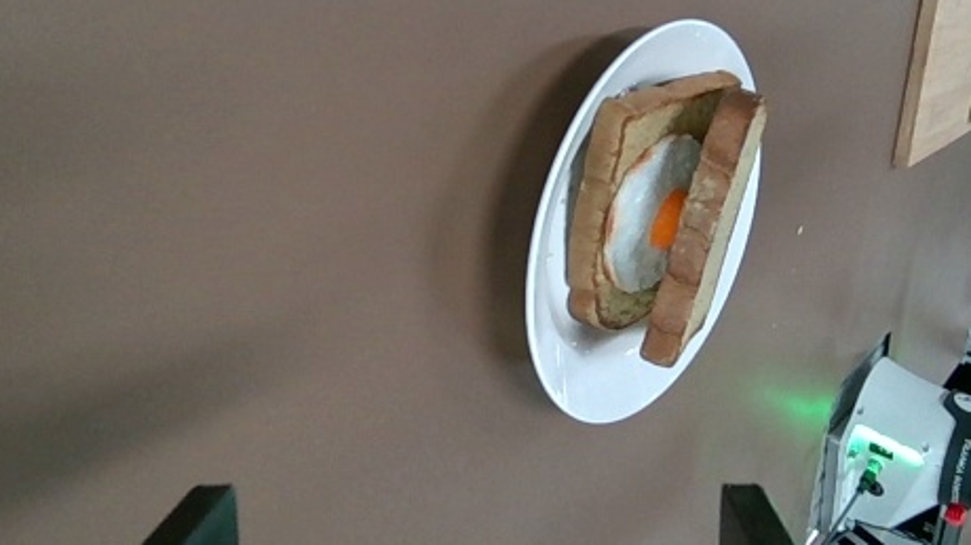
To remove the egg slice seen at x=644, y=210 from the shot by discarding one half, right or left, which half goes?
Right
Nudging the egg slice seen at x=644, y=210 sideways with fingers on its right side in the camera's view: away from the gripper or toward the gripper?
Toward the gripper
